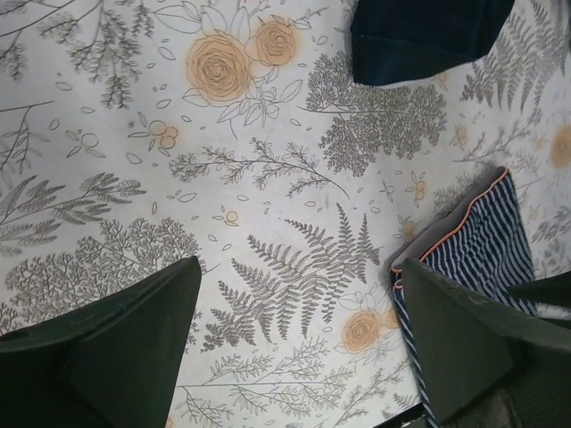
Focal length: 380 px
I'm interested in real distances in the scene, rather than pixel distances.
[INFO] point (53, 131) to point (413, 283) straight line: 7.8 inches
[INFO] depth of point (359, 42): 10.0 inches
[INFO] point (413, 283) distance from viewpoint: 5.1 inches
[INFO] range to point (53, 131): 8.2 inches
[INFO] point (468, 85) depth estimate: 12.4 inches
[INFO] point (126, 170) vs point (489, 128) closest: Point (126, 170)
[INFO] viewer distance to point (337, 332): 12.6 inches
